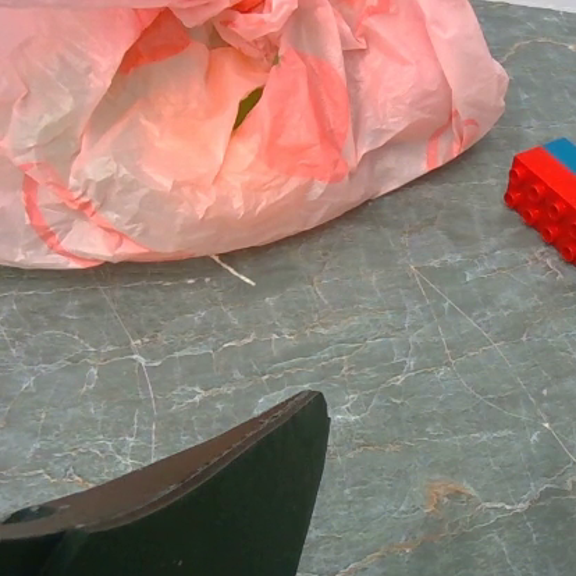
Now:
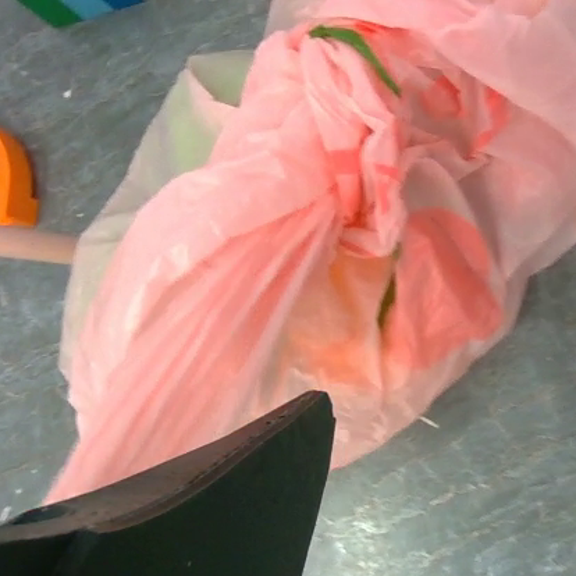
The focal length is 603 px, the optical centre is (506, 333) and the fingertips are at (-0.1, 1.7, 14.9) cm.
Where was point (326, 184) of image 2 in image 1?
out of view
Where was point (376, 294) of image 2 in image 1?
[245, 88]
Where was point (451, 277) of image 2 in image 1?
[316, 106]
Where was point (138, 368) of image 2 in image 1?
out of view
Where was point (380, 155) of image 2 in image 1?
out of view
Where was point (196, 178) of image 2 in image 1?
out of view
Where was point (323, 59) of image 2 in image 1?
out of view
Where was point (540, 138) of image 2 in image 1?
[412, 28]
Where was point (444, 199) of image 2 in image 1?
[325, 47]
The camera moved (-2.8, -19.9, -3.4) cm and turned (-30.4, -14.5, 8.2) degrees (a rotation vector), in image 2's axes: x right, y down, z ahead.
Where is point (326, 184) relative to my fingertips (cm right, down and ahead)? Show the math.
In image 1: out of view, so can't triangulate
Depth ≈ 18.6 cm
Right of the camera = (x - centre x) * depth / focal length = (326 - 506) * 18.6 / 603 = -5.6 cm
Down from the camera = (y - centre y) * depth / focal length = (184 - 333) * 18.6 / 603 = -4.6 cm
From the fingertips = (right, down, depth) - fingertips = (-5.6, -4.6, 18.6) - (-0.1, 1.7, 14.9) = (-5.5, -6.3, 3.7) cm
Between the fingers? no
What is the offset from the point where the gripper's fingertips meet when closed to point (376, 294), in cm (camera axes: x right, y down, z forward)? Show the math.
In image 1: (245, 88)
Lens distortion: small
With the camera's turn undone = (245, 88) rotated by (30.4, 14.5, -8.2) degrees = (271, -332)
Shift in y = -332 - 294 = -626 px
Pixels from centre = -332 - 333 = -665 px
Depth = (focal length * move down - pixels from centre * move ahead) / shift = (603 * (-19.9) - (-665) * (-3.4)) / (-626) = (-11999.7 - 2261) / (-626) = -14260.7 / (-626) = 22.8 cm
Right of the camera = (x - centre x) * depth / focal length = (376 - 506) * 22.8 / 603 = -4.9 cm
Down from the camera = (y - centre y) * depth / focal length = (294 - 333) * 22.8 / 603 = -1.5 cm
From the fingertips = (right, down, depth) - fingertips = (-4.9, -1.5, 22.8) - (-0.1, 1.7, 14.9) = (-4.8, -3.2, 7.9) cm
Between the fingers? no
